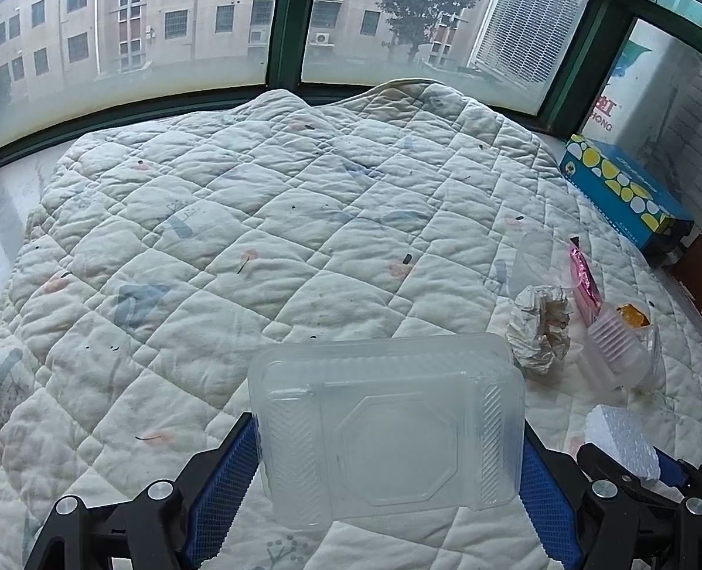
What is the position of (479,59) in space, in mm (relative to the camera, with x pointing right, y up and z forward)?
(243, 464, 592)

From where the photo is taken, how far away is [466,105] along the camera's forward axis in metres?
0.556

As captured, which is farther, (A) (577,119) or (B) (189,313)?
(A) (577,119)

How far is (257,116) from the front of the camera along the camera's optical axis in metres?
0.455

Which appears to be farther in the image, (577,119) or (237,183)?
(577,119)

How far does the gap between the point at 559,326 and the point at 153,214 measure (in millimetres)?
369

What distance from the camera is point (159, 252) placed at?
0.278 meters

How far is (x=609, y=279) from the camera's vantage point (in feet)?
1.166

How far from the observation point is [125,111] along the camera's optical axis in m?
0.459

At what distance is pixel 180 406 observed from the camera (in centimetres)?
19.8

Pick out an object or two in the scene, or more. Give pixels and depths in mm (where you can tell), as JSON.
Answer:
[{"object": "white quilt", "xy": [263, 253], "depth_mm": 294}, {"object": "clear plastic clamshell box", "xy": [388, 429]}]

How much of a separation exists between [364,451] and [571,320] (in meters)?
0.290

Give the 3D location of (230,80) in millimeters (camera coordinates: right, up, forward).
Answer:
(-205, 346, 513)

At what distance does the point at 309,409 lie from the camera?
9.8cm

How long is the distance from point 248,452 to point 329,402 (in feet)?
0.095

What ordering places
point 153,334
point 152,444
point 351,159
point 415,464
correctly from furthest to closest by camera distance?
point 351,159
point 153,334
point 152,444
point 415,464

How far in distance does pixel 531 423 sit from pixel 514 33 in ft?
2.394

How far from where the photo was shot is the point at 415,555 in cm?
15.7
